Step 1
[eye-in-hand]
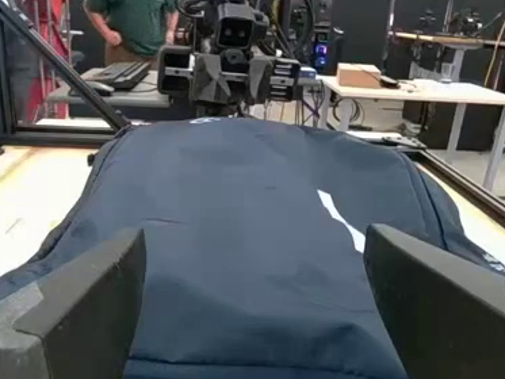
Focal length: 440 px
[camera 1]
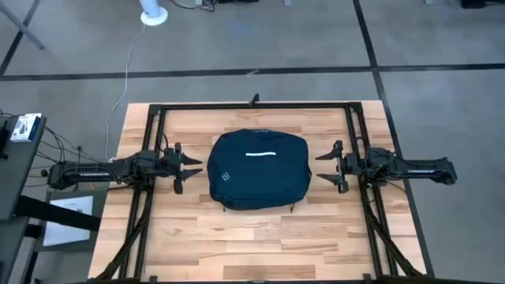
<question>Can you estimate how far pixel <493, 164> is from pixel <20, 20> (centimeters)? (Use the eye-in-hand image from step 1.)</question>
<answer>308.6</answer>
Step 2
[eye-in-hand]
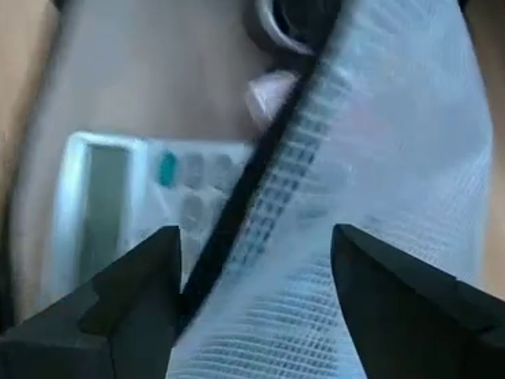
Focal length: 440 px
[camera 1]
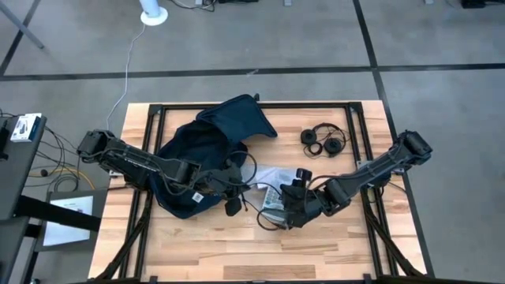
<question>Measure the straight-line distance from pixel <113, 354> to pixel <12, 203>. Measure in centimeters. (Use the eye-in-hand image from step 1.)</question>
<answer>49.9</answer>
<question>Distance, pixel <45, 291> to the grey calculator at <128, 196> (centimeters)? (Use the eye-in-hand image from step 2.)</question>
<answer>6.7</answer>
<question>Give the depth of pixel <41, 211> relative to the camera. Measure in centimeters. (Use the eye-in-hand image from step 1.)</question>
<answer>49.5</answer>
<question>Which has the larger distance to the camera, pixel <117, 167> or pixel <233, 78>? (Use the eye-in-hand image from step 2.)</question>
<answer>pixel <233, 78></answer>
